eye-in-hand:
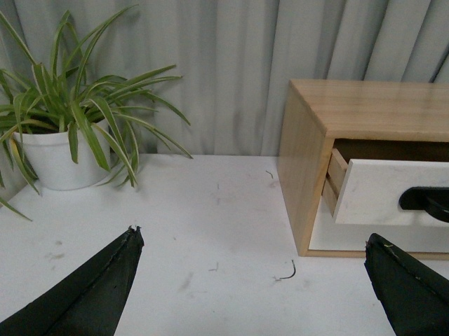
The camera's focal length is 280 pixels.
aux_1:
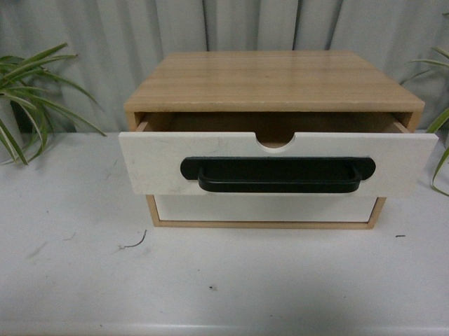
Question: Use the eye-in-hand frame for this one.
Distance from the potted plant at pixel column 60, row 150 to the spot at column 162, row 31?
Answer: About 29.9 cm

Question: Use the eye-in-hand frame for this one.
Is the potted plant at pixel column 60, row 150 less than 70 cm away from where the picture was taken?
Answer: Yep

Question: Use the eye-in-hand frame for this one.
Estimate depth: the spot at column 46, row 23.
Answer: About 53.5 cm

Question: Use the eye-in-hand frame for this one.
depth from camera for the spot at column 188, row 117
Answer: About 65.5 cm

